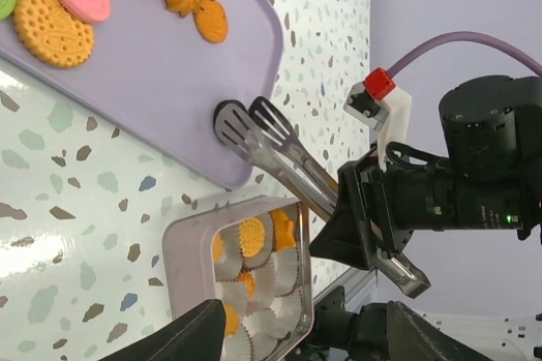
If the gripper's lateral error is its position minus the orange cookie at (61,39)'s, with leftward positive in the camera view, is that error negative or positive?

Negative

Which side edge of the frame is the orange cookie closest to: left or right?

Left

